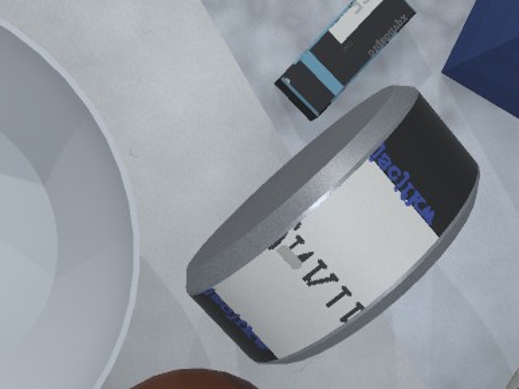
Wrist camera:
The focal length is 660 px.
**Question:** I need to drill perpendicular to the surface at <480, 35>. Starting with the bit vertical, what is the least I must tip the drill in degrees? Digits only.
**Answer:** 90

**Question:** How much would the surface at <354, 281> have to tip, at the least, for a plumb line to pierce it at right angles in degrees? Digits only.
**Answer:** 13

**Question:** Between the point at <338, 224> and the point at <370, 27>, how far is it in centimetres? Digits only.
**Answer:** 10.1

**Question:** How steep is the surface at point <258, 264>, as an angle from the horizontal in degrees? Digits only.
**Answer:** 34

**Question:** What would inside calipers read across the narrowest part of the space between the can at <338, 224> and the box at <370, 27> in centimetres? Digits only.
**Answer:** 0.5

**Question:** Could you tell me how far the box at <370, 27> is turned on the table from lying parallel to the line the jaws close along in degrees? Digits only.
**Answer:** 47

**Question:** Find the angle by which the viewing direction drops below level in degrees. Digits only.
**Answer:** 81

